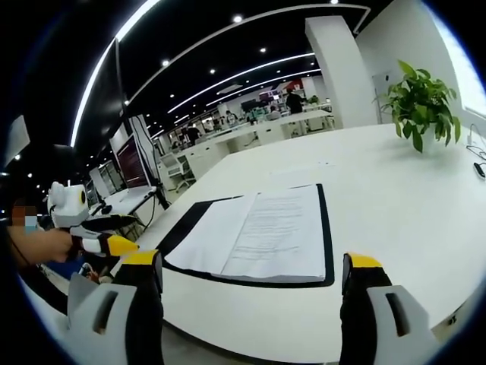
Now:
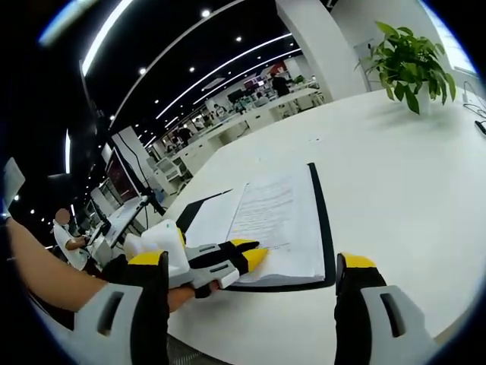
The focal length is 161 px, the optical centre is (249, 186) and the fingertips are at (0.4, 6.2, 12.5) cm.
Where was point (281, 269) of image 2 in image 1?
[287, 269]
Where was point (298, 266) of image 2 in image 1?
[301, 268]
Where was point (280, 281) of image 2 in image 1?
[285, 279]
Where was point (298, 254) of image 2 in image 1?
[303, 258]
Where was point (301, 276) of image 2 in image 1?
[306, 276]
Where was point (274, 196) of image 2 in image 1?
[284, 208]
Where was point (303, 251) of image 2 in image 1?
[307, 256]
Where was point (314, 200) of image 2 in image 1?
[319, 215]
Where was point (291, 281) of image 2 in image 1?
[295, 280]
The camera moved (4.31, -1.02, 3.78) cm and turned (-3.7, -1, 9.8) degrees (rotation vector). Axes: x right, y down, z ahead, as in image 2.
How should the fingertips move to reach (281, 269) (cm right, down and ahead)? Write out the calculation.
Match in image 1: (287, 269)
Lens distortion: too large to triangulate
Depth by eye ≈ 20.1 cm
Right of the camera ≈ 4.6 cm
Down from the camera ≈ 11.6 cm
Offset = (right, down, depth) - fingertips = (4.6, 11.6, 20.1) - (0.4, 6.2, 12.5) = (4.2, 5.4, 7.6) cm
Between the fingers? no
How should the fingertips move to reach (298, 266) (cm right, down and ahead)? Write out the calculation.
Match in image 1: (301, 268)
Lens distortion: large, but it has little effect on this depth
Corrected for the turn = (301, 268) rotated by (3.7, 1, -9.8) degrees = (315, 246)
Shift in y = 246 - 266 = -20 px
Pixels from centre = 246 - 186 = 60 px
Depth = (focal length * move down - pixels from centre * move ahead) / shift = (161 * (-1.02) - 60 * 3.78) / (-20) = (-164.22 - 226.8) / (-20) = -391.02 / (-20) = 19.6 cm
Right of the camera ≈ 6.8 cm
Down from the camera ≈ 11.0 cm
Offset = (right, down, depth) - fingertips = (6.8, 11.0, 19.6) - (0.4, 6.2, 12.5) = (6.4, 4.8, 7.1) cm
Between the fingers? no
